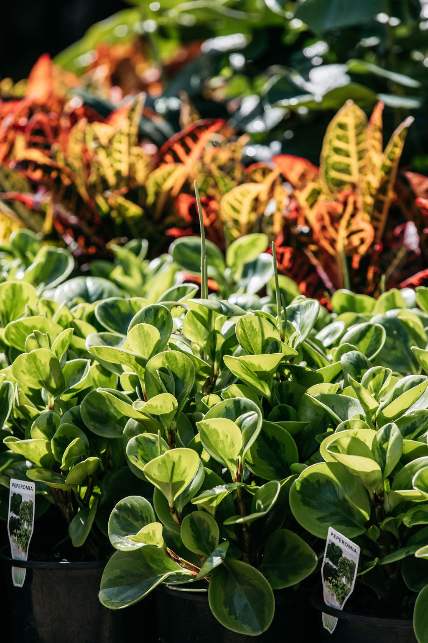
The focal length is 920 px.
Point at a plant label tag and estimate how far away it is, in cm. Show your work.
Pixel: (20, 524)
Opposite edges: (18, 586), (21, 480)
Size in pixels = √((21 - 18)² + (586 - 480)²) = 106 px
Actual size ≈ 10.7 cm
Depth = focal length × actual size / size in pixels = 920 × 10.7 / 106 = 92.9 cm
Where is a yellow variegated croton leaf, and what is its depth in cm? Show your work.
Pixel: (346, 188)
Opposite edges: (334, 285), (363, 111)
Size in pixels = √((363 - 334)² + (285 - 111)²) = 176 px
Actual size ≈ 24.7 cm
Depth = focal length × actual size / size in pixels = 920 × 24.7 / 176 = 129.1 cm
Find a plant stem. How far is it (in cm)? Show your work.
Pixel: (202, 249)
Opposite edges: (196, 182), (206, 297)
Size in pixels = √((206 - 196)² + (297 - 182)²) = 115 px
Actual size ≈ 11.3 cm
Depth = focal length × actual size / size in pixels = 920 × 11.3 / 115 = 90.4 cm
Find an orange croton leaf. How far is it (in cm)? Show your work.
Pixel: (188, 148)
Opposite edges: (171, 195), (211, 118)
Size in pixels = √((211 - 171)² + (195 - 118)²) = 87 px
Actual size ≈ 14.1 cm
Depth = focal length × actual size / size in pixels = 920 × 14.1 / 87 = 149.1 cm
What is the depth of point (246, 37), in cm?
193.5
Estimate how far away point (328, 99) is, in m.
1.534
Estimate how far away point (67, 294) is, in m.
1.132
